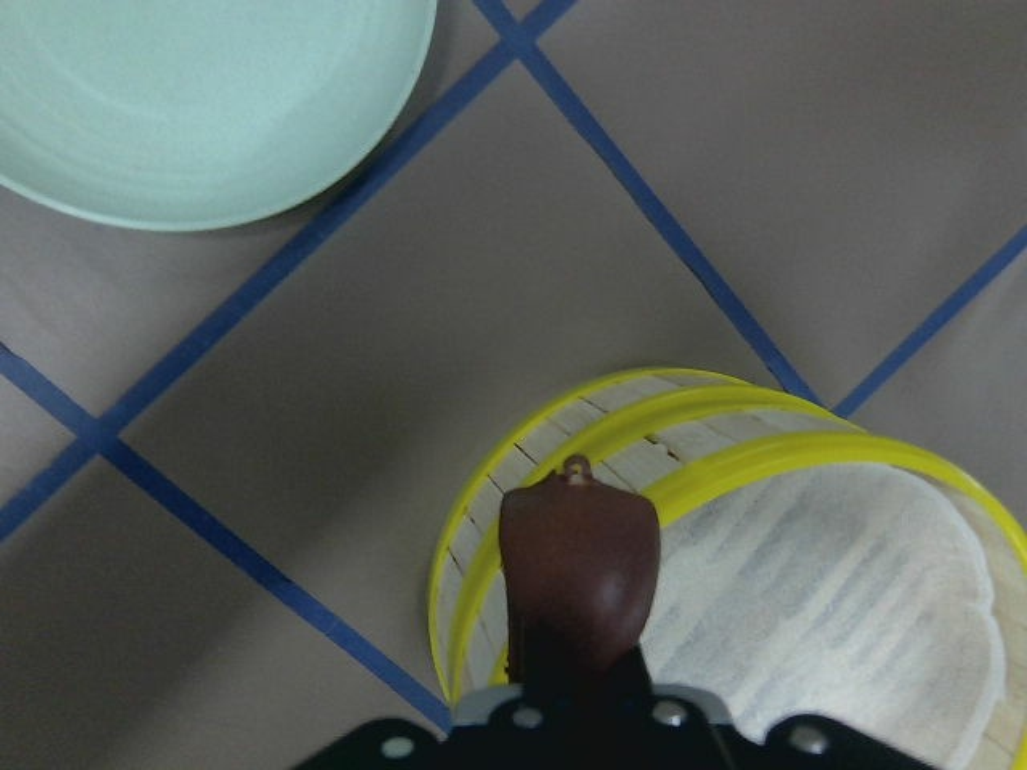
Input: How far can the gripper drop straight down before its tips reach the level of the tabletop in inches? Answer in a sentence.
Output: The drop is 7.2 inches.
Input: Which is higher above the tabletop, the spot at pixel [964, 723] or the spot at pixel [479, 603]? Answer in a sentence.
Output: It's the spot at pixel [964, 723].
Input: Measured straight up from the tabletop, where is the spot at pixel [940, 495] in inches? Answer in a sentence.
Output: It's 4.9 inches up.
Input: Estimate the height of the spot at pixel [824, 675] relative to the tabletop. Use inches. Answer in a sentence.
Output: It's 4.2 inches up.
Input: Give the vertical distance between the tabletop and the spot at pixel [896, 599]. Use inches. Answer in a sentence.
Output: Its height is 4.5 inches.
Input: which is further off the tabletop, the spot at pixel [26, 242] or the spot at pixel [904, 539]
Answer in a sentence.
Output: The spot at pixel [904, 539] is higher.
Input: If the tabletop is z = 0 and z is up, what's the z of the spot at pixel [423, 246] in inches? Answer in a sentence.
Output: It's 0.0 inches up.
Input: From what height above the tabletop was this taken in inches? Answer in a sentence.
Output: The camera is at 12.4 inches.
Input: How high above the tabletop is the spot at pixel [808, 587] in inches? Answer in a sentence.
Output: Its height is 4.1 inches.
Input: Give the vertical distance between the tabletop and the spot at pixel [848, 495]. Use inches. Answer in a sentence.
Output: It's 4.4 inches up.
